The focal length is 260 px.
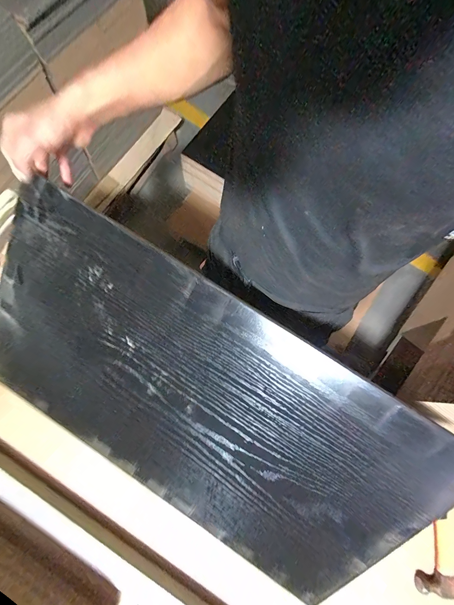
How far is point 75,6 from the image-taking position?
101.6cm

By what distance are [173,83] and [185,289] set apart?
26.3cm

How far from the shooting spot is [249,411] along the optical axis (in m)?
0.382

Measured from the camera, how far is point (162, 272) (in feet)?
1.286

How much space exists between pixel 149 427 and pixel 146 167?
1.551 m

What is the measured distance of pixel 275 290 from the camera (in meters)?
0.431

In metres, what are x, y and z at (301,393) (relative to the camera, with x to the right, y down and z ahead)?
(0.105, 0.134, 0.357)

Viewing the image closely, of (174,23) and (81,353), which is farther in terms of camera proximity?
(81,353)

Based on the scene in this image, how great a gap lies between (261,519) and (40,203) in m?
0.615

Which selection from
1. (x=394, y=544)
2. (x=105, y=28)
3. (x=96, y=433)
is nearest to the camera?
(x=394, y=544)

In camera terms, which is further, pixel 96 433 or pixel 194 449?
pixel 96 433

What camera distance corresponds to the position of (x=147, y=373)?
1.377 feet

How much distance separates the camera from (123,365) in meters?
0.430

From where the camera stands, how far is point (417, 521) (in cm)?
33.6

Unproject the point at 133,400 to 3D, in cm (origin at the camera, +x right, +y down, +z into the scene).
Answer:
(-16.0, 17.4, 43.5)

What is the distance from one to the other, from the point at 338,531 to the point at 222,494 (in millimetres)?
190

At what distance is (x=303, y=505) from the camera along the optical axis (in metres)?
0.377

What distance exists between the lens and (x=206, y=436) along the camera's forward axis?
1.341 feet

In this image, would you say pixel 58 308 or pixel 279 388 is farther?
pixel 58 308

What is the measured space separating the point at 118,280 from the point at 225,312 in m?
0.176

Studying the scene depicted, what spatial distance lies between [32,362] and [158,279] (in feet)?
0.996

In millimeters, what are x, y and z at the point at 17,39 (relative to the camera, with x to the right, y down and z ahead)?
(-643, -790, 922)

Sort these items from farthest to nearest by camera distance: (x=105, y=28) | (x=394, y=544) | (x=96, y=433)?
(x=105, y=28)
(x=96, y=433)
(x=394, y=544)
